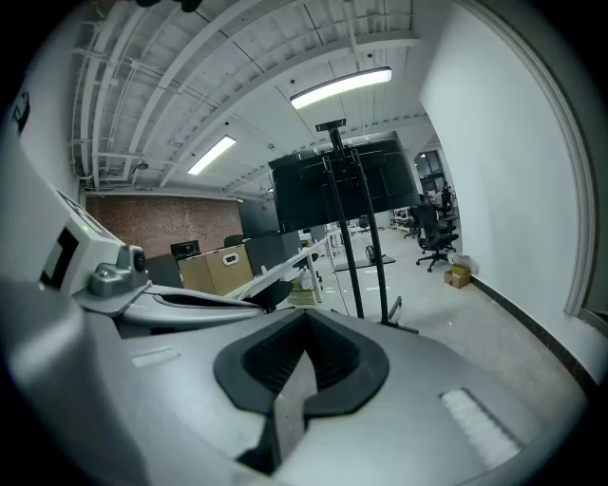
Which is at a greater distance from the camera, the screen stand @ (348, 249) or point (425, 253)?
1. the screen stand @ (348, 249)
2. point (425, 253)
2
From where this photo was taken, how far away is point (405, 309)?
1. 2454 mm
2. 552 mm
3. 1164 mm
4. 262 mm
3
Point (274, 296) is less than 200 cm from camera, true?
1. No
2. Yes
2
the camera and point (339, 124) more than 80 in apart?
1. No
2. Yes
1
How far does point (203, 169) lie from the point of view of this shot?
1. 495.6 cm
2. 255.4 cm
2
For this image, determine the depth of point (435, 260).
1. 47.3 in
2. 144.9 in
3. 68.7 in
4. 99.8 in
3
